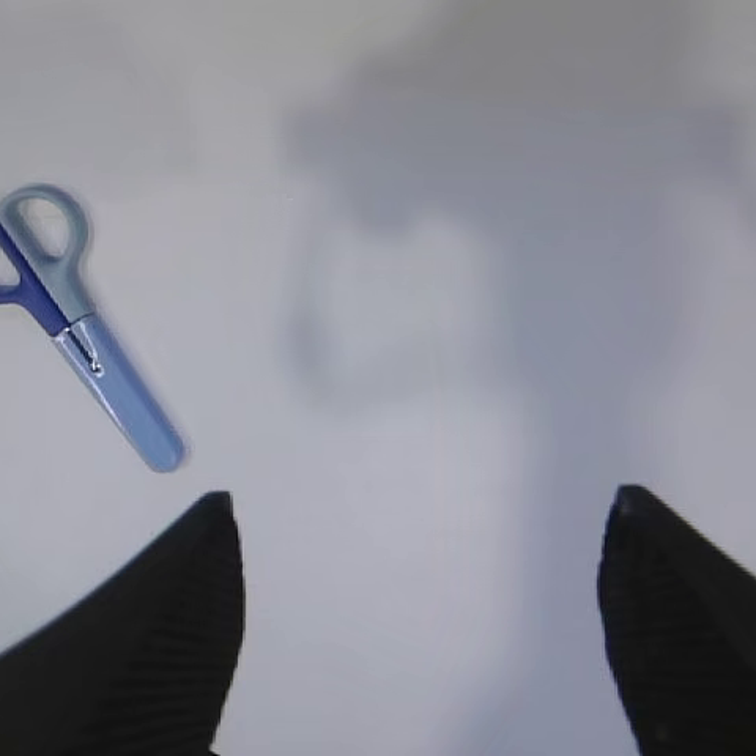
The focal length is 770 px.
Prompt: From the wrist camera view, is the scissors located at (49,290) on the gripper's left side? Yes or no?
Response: Yes.

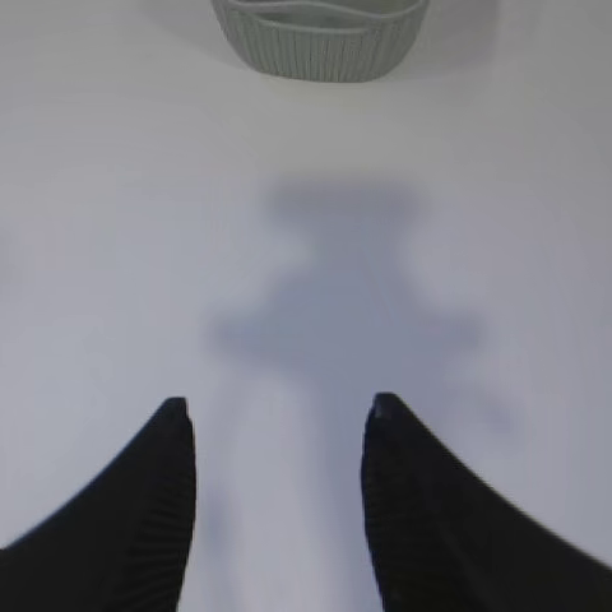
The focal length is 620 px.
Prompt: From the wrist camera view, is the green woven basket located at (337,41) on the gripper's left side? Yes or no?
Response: No.

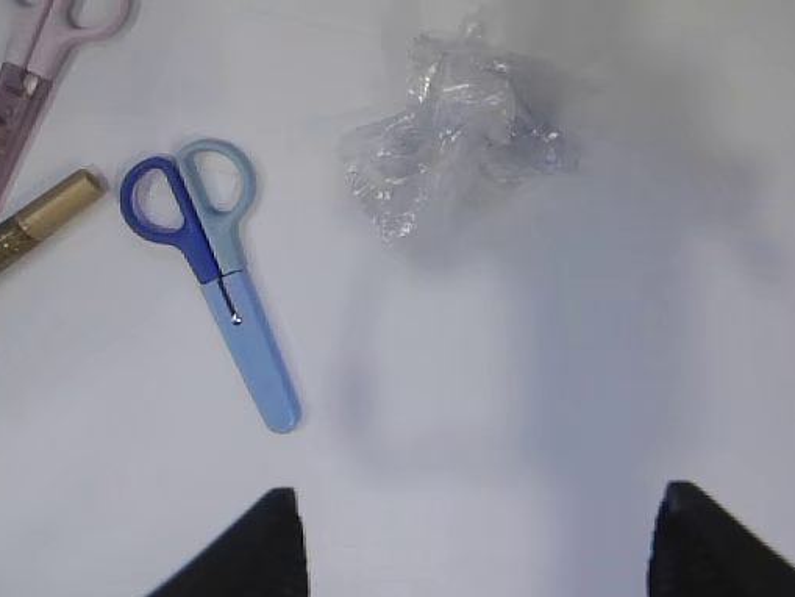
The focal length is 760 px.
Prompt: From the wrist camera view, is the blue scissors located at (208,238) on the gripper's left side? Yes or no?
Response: Yes.

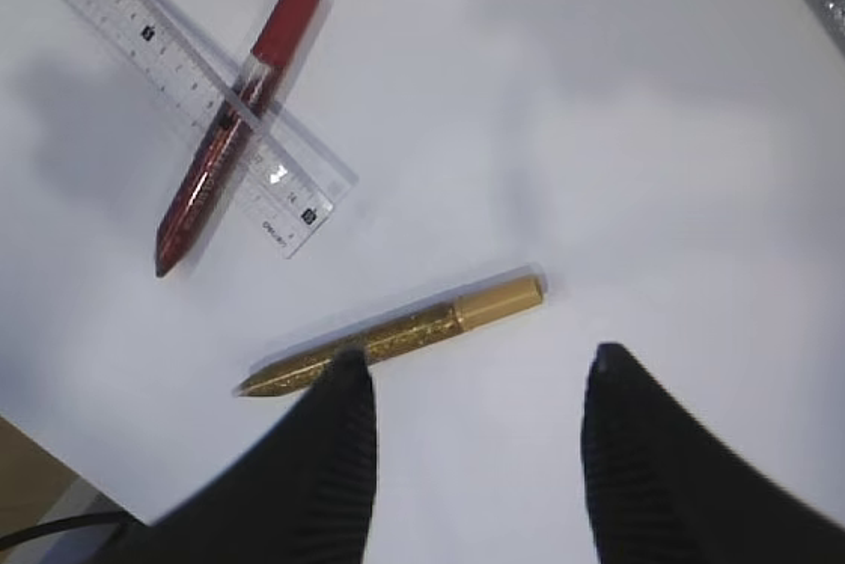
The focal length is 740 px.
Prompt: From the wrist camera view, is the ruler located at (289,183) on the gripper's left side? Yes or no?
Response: Yes.

